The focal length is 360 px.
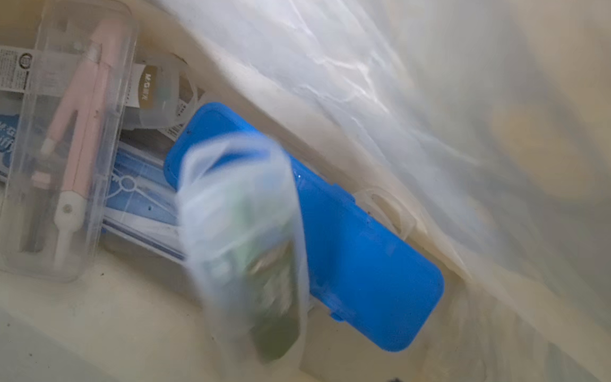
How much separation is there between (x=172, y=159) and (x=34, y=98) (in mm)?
76

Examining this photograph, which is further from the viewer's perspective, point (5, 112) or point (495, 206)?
point (5, 112)

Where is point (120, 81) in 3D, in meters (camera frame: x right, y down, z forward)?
(-0.102, -0.056, 0.192)

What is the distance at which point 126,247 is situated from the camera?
218 millimetres

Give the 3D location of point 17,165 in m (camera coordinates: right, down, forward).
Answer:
(-0.152, -0.012, 0.180)

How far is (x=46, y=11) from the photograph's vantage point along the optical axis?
0.601 feet

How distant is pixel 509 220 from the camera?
0.113 m

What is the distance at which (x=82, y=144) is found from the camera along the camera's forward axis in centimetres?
18.6

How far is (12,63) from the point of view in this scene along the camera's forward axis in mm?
182

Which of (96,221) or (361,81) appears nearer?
(361,81)

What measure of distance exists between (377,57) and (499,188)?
49 mm

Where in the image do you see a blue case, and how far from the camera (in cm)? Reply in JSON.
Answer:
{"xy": [363, 247], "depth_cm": 18.8}

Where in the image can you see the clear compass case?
(248, 259)

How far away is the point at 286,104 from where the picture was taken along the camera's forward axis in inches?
6.89

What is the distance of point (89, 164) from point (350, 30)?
160 millimetres

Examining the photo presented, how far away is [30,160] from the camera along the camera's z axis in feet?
0.593

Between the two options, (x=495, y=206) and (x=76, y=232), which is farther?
(x=76, y=232)

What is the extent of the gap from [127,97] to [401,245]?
16.7cm

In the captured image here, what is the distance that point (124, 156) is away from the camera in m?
0.201
